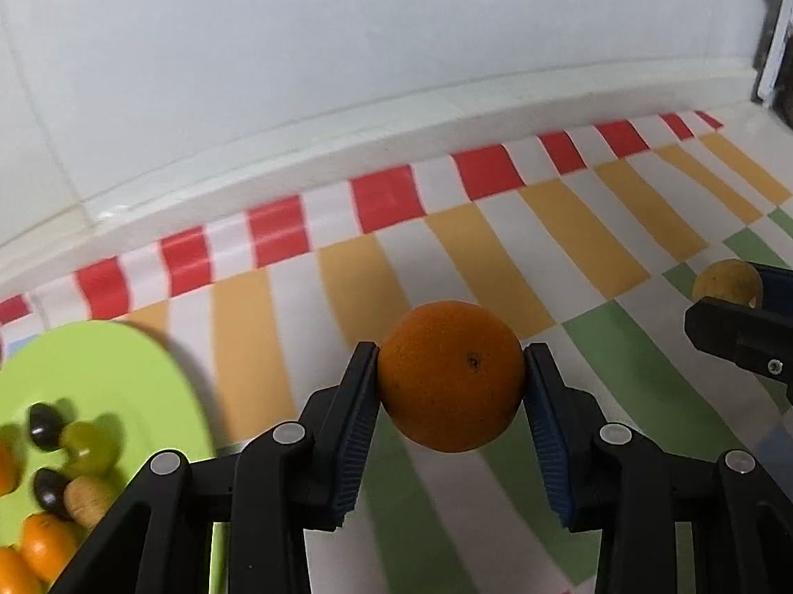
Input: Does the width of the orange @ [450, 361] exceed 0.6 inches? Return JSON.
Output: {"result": true}
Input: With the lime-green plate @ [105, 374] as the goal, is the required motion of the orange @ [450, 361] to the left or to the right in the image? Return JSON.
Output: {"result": "left"}
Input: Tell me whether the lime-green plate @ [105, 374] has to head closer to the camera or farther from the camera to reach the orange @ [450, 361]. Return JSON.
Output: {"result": "closer"}
